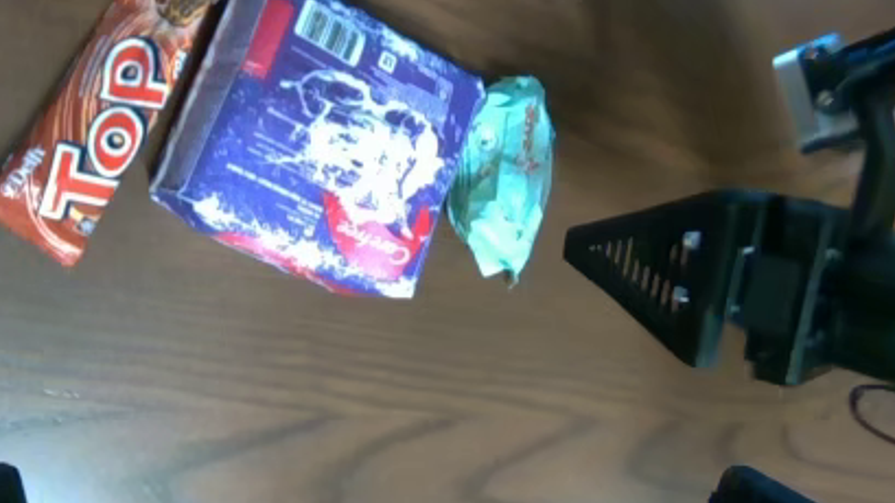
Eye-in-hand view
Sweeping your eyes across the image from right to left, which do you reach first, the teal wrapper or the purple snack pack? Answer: The teal wrapper
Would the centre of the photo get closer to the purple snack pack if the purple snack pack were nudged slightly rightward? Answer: Yes
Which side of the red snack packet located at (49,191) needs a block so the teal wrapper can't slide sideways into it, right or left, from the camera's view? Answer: Right
